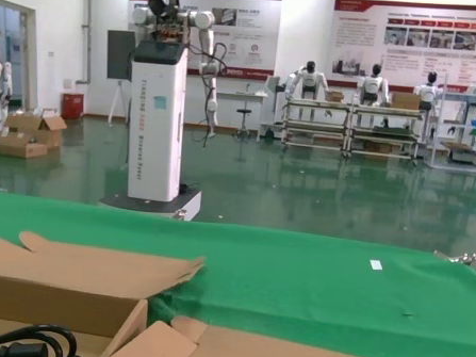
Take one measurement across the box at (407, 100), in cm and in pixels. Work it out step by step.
Actual size ≈ 37.5 cm
Edge pixels: (392, 99), (419, 102)
Size in the image = √((419 - 392)² + (102 - 99)²) = 27 px
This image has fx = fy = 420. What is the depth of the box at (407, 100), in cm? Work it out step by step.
Distance from the camera = focal length · actual size / size in the image = 420 · 37.5 / 27 = 583.3 cm
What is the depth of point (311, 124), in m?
6.194
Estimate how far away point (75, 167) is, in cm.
441.8
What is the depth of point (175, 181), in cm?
273.0
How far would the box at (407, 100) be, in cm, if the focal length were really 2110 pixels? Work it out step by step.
Distance from the camera = focal length · actual size / size in the image = 2110 · 37.5 / 27 = 2930.6 cm
